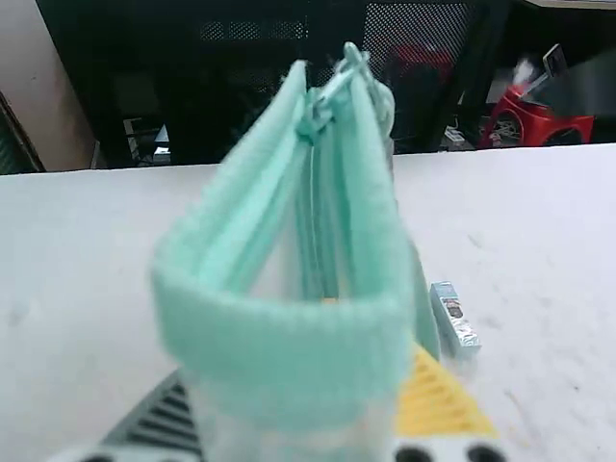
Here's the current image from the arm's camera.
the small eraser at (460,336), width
0.020 m
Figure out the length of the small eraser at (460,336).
0.059 m
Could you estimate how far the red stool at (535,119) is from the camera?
1.420 m
